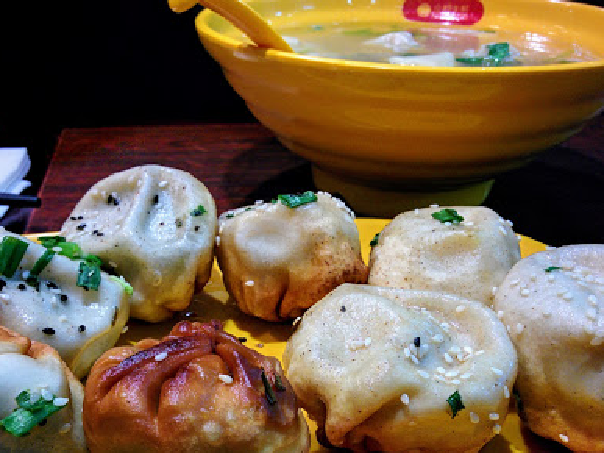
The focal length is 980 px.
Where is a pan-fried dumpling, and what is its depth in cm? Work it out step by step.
Location: (401, 374)
Edge pixels: (284, 353), (509, 392)
Span in the image = √((509 − 284)² + (392 − 353)²) = 228 px
Actual span ≈ 5.7 cm
Distance from the camera = focal length × actual span / span in the image = 980 × 5.7 / 228 = 24.5 cm
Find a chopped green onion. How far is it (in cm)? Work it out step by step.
Location: (27, 414)
Edge pixels: (3, 428), (52, 402)
Span in the image = √((52 − 3)² + (428 − 402)²) = 55 px
Actual span ≈ 1.3 cm
Distance from the camera = focal length × actual span / span in the image = 980 × 1.3 / 55 = 23.2 cm
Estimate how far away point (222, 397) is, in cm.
23.1
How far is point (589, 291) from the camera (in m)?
0.259
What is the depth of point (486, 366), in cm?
24.6
